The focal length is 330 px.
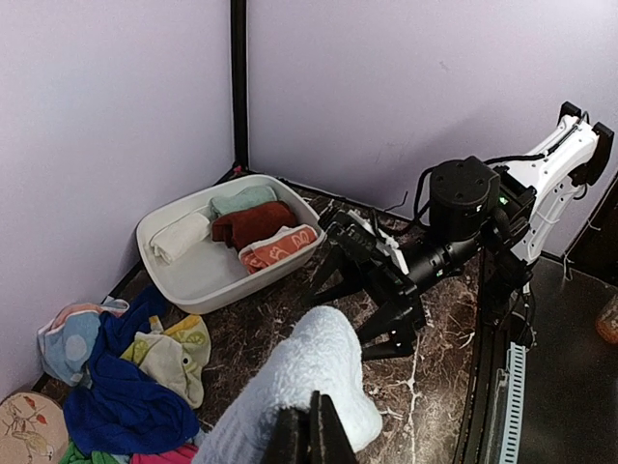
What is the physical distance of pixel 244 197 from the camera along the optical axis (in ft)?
2.48

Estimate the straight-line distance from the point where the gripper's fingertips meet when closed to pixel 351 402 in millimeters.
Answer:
21

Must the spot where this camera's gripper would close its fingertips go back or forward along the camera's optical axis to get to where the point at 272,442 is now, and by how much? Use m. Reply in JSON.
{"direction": "back", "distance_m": 0.027}

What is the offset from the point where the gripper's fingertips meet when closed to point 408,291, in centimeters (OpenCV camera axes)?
(9.5, -0.1, 19.3)

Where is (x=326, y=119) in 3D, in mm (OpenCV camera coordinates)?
(67, -292, 817)

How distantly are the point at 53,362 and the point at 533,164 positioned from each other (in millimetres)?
781

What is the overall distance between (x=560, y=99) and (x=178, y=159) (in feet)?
2.90

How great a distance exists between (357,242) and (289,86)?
0.65m

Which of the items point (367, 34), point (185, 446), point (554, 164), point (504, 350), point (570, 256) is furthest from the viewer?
point (570, 256)

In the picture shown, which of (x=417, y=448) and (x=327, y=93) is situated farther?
(x=327, y=93)

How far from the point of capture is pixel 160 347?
1.633 feet

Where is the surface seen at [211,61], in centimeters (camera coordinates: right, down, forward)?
(-21.4, -41.4, 70.8)

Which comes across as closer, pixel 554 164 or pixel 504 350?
pixel 554 164

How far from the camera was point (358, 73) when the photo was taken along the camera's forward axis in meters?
0.70

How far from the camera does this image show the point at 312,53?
2.346 feet

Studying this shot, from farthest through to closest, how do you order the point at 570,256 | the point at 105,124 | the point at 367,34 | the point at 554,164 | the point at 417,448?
the point at 570,256 > the point at 367,34 > the point at 105,124 > the point at 417,448 > the point at 554,164

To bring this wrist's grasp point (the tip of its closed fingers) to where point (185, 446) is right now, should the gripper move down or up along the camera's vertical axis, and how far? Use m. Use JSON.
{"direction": "down", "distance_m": 0.256}

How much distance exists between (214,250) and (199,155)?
26.7cm

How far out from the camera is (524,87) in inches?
21.64

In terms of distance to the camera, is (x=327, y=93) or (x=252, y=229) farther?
(x=327, y=93)

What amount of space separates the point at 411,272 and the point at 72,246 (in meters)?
0.56

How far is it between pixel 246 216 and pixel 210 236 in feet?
0.37

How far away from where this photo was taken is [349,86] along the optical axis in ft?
2.41

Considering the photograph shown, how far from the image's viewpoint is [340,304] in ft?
2.00

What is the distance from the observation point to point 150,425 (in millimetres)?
408

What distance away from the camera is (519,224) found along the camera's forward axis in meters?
0.32

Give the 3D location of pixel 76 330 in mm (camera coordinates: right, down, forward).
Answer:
(-373, 162, 449)
